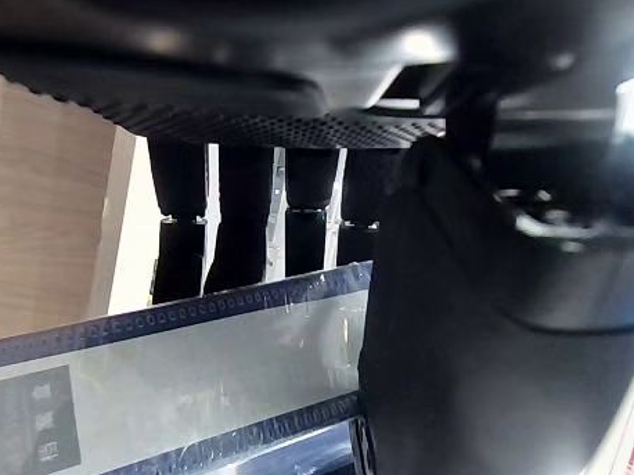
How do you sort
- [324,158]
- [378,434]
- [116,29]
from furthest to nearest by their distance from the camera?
[324,158] → [378,434] → [116,29]

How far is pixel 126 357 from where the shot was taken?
0.079 meters

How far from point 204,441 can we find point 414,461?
0.127 feet

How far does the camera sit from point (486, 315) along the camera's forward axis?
49mm

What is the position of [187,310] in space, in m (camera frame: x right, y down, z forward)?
(-0.028, 0.016, 0.087)

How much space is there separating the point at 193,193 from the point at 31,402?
0.227ft

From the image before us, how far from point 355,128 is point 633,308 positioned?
0.047 metres

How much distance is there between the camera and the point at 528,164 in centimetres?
5.1

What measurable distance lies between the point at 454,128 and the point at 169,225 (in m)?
0.093

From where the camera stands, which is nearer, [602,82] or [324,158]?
[602,82]

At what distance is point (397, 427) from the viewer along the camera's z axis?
63mm

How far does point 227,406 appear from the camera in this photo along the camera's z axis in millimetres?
78

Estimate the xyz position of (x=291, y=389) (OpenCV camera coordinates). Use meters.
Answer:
(-0.005, 0.031, 0.082)

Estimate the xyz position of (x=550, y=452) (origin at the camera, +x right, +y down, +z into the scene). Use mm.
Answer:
(29, 27, 53)

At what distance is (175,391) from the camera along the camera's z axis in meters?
0.078

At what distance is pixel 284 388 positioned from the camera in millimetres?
82

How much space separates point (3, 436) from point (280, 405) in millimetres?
50

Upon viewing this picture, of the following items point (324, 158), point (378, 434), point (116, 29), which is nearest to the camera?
point (116, 29)

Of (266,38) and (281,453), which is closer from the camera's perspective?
(266,38)

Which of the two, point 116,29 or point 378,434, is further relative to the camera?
point 378,434

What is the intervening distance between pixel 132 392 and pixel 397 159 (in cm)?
8.4

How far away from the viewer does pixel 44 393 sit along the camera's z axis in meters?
0.073

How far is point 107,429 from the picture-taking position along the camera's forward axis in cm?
7.3
